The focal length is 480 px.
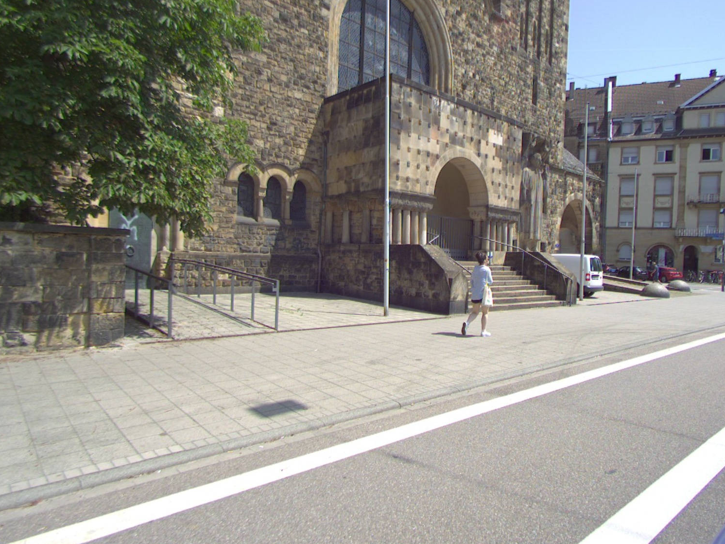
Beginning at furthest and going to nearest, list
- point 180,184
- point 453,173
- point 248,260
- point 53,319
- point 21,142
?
point 453,173, point 248,260, point 180,184, point 53,319, point 21,142

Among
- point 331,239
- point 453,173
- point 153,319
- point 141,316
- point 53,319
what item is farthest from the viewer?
point 453,173

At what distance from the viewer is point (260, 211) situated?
16.1 m

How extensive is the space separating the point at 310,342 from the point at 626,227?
56655 millimetres

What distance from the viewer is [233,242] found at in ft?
50.5

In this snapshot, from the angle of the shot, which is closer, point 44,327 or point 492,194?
point 44,327

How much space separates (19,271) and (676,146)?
62432 millimetres

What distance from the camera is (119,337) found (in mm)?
7301

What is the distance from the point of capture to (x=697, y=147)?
171ft

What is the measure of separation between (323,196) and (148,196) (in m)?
10.7

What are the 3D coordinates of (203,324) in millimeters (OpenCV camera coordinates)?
(-3053, 958, 9333)

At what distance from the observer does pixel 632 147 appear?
54757mm

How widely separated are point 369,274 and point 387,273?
3.08 ft

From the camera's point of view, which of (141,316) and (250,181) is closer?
(141,316)

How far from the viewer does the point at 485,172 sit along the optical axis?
17.8 metres

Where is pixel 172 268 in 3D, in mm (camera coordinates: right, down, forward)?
(-5530, -98, 14144)

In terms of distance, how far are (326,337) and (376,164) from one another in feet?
26.1

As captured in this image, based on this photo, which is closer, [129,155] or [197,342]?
[129,155]

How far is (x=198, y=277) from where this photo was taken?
48.0ft

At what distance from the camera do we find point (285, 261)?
54.3 ft

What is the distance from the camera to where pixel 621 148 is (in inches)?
2169

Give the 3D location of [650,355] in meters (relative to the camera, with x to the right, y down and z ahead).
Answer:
(4.93, 1.37, 8.19)

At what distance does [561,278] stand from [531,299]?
7.03ft
